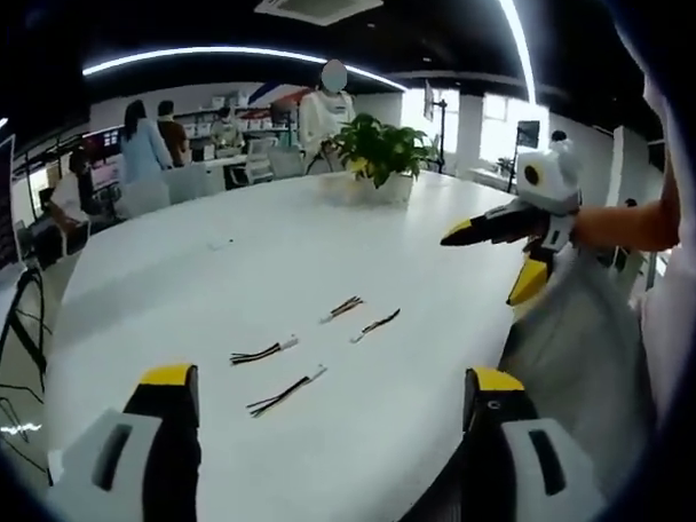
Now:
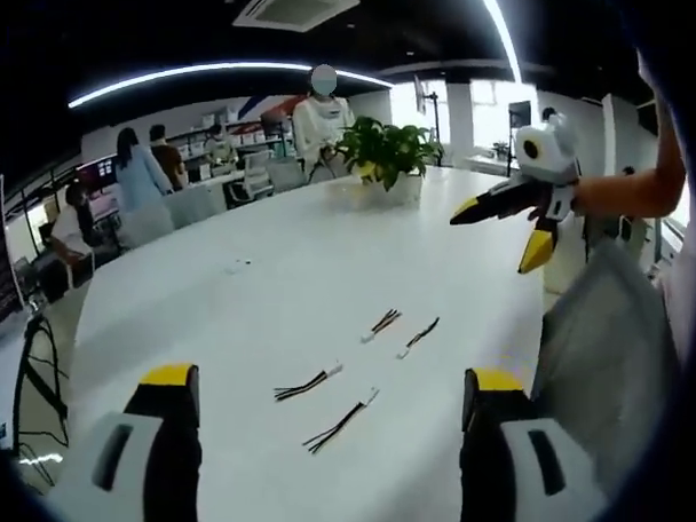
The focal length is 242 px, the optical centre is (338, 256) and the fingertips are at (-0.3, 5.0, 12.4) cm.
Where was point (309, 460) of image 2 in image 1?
[250, 423]
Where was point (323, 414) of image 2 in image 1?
[270, 383]
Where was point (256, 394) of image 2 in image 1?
[214, 356]
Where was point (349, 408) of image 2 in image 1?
[295, 380]
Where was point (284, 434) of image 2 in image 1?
[233, 396]
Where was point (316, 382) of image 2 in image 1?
[269, 352]
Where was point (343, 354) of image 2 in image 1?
[300, 330]
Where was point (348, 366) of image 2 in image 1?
[302, 342]
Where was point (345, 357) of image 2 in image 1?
[301, 333]
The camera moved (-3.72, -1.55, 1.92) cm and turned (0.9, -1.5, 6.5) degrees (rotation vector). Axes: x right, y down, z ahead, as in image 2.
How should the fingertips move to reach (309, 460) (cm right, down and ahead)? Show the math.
In image 1: (250, 423)
Lens distortion: too large to triangulate
Depth ≈ 16.9 cm
Right of the camera ≈ -2.7 cm
Down from the camera ≈ 19.5 cm
Offset = (right, down, depth) - fingertips = (-2.7, 19.5, 16.9) - (-0.3, 5.0, 12.4) = (-2.4, 14.5, 4.5) cm
Would the fingertips close on that exact spot? no
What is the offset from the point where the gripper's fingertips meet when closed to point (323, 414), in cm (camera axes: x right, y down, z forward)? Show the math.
In image 1: (270, 383)
Lens distortion: too large to triangulate
Depth ≈ 21.8 cm
Right of the camera ≈ -1.6 cm
Down from the camera ≈ 16.8 cm
Offset = (right, down, depth) - fingertips = (-1.6, 16.8, 21.8) - (-0.3, 5.0, 12.4) = (-1.3, 11.8, 9.4) cm
Would the fingertips close on that exact spot? no
